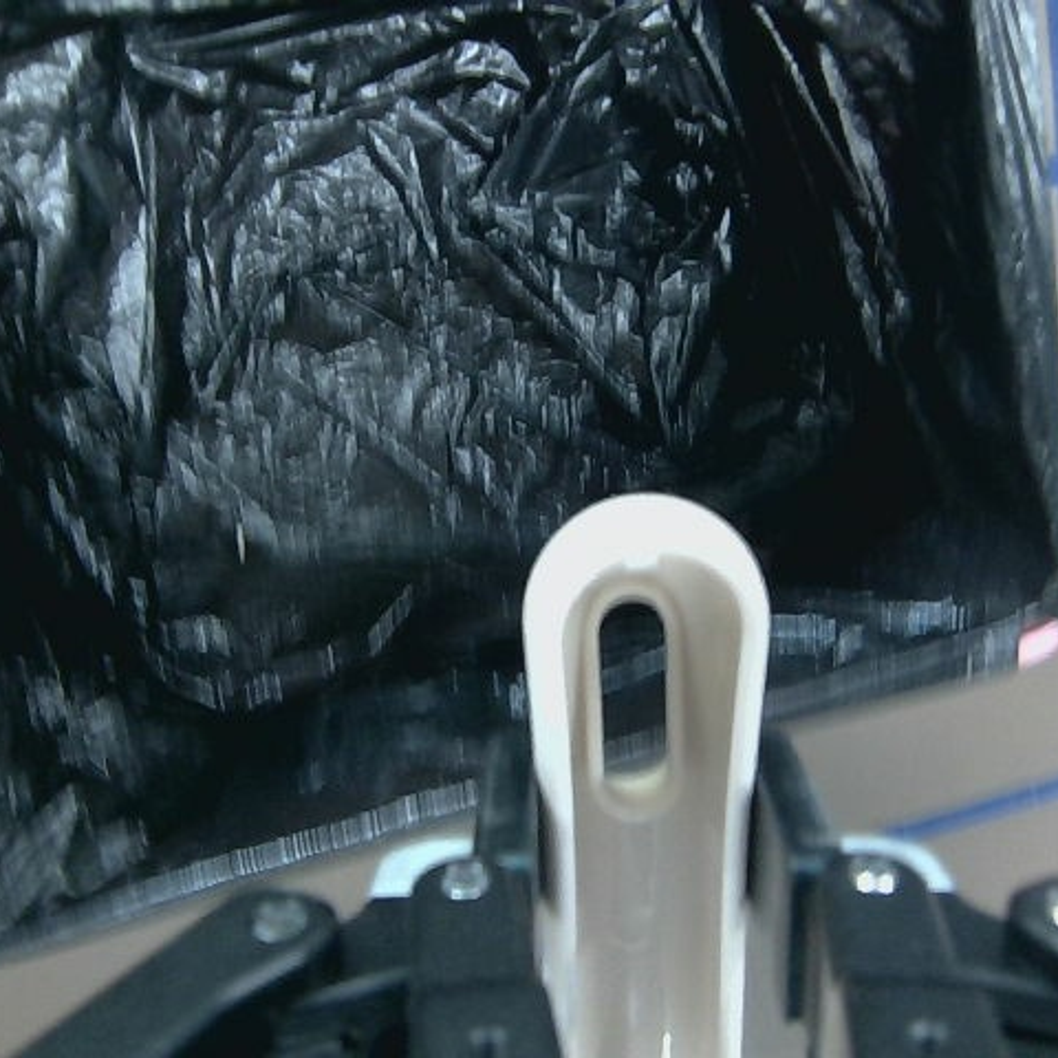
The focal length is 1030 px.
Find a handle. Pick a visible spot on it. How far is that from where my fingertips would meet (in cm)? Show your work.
Where the fingertips would meet: at (642, 776), depth ≈ 15.9 cm
Handle: at (642, 926), depth ≈ 16.2 cm
Ahead = object depth − fingertip depth = 16.2 − 15.9 = 0.3 cm
Right of the fingertips ≈ 0.0 cm
Down from the fingertips ≈ 2.4 cm
Total distance = √(ahead² + right² + down²) = √(0.3² + 0.0² + 2.4²) = 2.4 cm
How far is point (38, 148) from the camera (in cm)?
29.8
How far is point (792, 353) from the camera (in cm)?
33.9
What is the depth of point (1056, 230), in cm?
36.1
